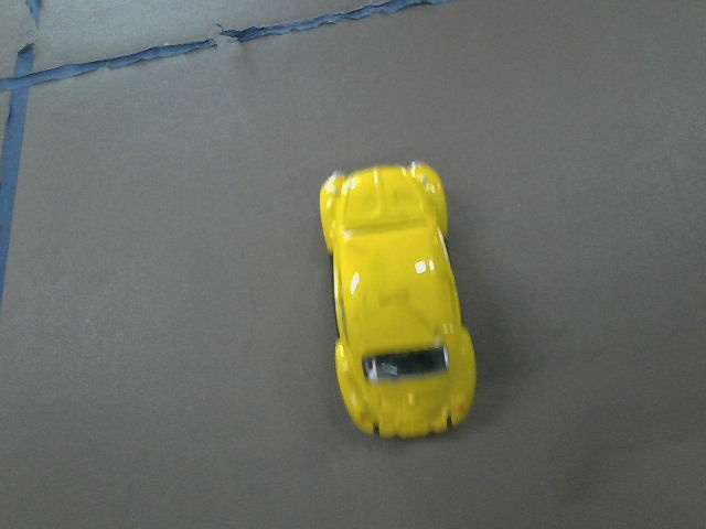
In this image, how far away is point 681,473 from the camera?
167mm

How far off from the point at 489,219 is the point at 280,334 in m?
0.10

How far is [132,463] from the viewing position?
7.43 inches

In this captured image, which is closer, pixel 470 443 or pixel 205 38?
pixel 470 443

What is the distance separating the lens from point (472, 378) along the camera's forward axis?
17.4 centimetres

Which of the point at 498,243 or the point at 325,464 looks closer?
the point at 325,464

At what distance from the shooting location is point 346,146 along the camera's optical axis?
0.755 feet

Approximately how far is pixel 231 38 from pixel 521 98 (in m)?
0.15

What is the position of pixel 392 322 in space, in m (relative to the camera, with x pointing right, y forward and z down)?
(0.013, 0.169, 0.018)

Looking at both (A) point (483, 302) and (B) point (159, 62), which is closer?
(A) point (483, 302)

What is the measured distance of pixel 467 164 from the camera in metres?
0.22

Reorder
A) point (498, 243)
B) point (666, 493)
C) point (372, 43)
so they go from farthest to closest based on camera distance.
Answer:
point (372, 43), point (498, 243), point (666, 493)

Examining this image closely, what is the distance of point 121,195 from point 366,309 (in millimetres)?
135

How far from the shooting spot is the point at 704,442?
17.0cm

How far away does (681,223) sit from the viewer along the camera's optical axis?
19.9cm

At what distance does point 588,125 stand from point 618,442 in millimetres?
129

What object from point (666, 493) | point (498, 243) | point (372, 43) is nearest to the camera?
point (666, 493)

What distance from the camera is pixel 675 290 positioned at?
0.620 ft

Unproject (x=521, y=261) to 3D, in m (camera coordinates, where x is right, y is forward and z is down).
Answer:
(0.065, 0.200, -0.002)

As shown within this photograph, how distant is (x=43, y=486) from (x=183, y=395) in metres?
0.06

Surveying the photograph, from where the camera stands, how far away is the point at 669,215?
0.20m

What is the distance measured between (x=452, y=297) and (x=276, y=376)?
73 mm

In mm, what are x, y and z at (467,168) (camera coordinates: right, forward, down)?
(48, 219, -42)
